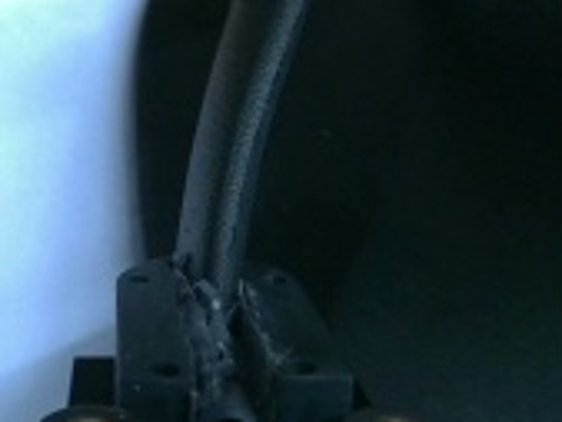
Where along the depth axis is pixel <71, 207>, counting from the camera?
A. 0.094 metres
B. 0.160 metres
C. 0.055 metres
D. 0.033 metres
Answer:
B
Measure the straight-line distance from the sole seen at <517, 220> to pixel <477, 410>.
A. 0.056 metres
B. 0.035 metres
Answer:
A
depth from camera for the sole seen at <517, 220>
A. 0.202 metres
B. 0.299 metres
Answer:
A
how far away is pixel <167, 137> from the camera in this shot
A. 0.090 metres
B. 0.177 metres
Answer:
B
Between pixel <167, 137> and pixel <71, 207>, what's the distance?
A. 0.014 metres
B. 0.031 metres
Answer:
B
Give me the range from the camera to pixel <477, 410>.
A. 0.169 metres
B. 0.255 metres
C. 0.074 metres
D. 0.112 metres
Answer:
A
